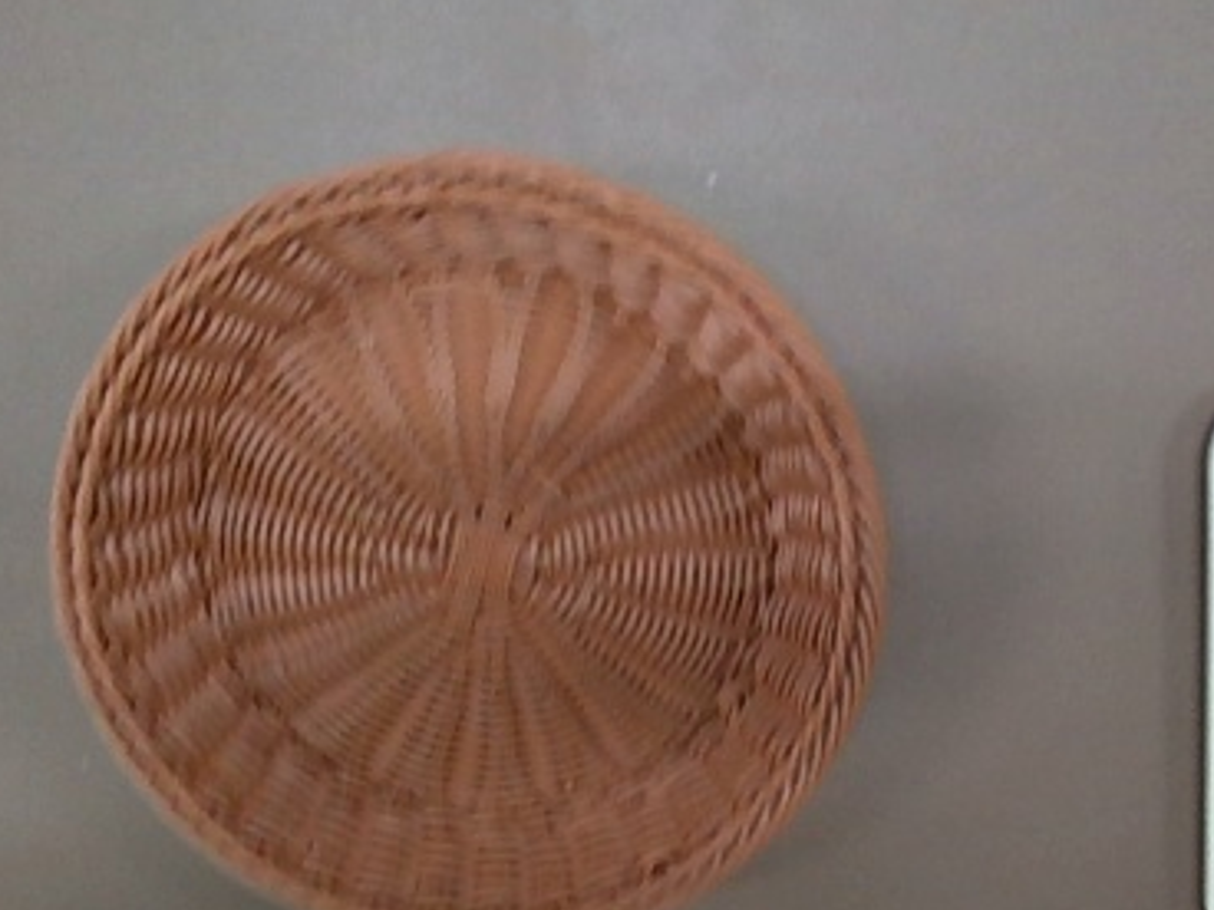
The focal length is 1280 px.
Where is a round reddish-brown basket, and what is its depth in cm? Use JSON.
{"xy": [470, 522], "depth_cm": 48.9}
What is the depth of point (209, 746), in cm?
48.7
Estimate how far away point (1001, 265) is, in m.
0.489
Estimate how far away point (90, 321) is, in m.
0.472
